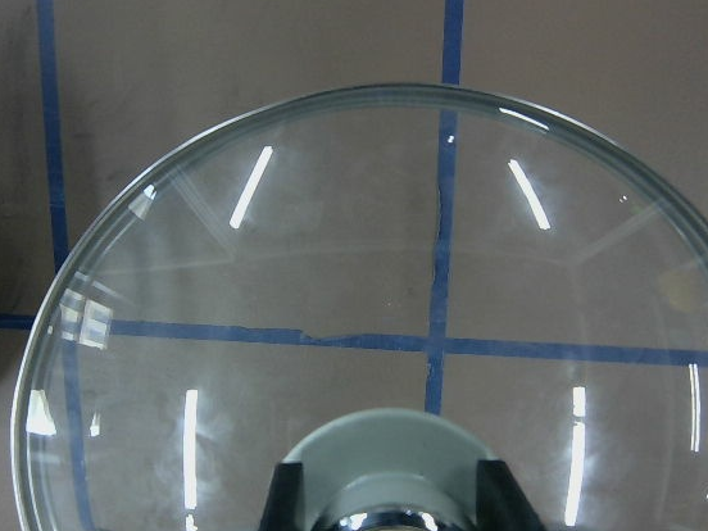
Prompt: how far away is pixel [350, 512] from the camera in this shot
Report lengths in inches. Roughly is fine. Don't use digits.
Response: five inches

Prompt: Checking: how far is pixel [189, 108] from my camera right now in inches? Roughly is fine. Don't use digits.
Response: fourteen inches

Prompt: how far pixel [189, 108] from pixel [499, 199]
Report lengths in inches. Roughly is fine. Don't use digits.
Response: seven inches

Prompt: How far is pixel [476, 53] from where the picture was taken in inches? Roughly is fine. Don't use digits.
Response: thirteen inches

Prompt: Could you estimate how far pixel [695, 116] is from the camera in inches? Roughly is fine. Don't use digits.
Response: thirteen inches

Prompt: Distance of pixel [471, 31] from camera < 20 inches?
Response: yep

Prompt: From pixel [523, 66], how far is pixel [476, 53] in inches? Roughly is fine. Don't use digits.
Response: one inch

